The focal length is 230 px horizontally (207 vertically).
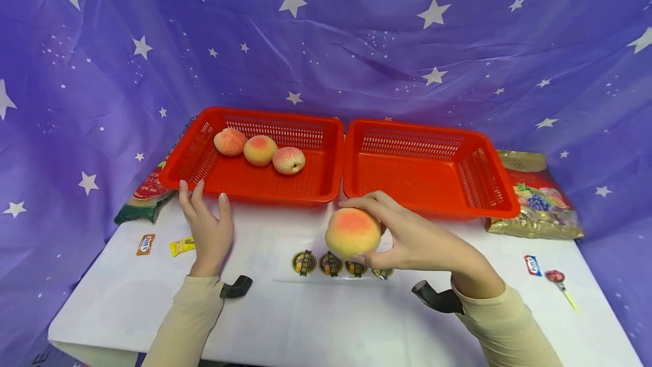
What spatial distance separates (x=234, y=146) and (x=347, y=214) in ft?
1.295

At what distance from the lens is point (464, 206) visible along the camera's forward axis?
558 mm

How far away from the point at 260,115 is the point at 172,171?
249 millimetres

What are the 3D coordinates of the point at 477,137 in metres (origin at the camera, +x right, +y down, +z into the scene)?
(0.367, -0.125, 0.560)

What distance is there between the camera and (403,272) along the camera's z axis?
45.5 centimetres

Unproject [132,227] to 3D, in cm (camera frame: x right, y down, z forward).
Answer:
(-40.0, 10.1, 48.4)

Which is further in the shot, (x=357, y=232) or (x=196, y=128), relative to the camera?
(x=196, y=128)

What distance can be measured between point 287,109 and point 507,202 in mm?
552

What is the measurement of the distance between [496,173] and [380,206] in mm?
377

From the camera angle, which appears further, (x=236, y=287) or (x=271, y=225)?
(x=271, y=225)

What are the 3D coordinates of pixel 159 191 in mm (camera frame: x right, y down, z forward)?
(-359, 18, 506)

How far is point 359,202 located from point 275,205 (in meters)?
0.292

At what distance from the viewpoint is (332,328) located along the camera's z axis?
39.9 centimetres

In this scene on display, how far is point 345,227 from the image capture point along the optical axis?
0.934ft

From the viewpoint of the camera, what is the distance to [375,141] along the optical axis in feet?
2.061

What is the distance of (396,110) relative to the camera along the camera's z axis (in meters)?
0.580

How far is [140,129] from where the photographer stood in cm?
50.2

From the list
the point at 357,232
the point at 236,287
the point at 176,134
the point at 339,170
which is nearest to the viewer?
the point at 357,232

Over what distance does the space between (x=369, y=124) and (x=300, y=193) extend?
0.255 m

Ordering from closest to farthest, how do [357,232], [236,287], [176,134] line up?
[357,232]
[236,287]
[176,134]

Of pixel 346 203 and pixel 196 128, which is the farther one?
pixel 196 128

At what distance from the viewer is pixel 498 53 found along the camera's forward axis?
0.445m

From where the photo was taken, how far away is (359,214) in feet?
0.958
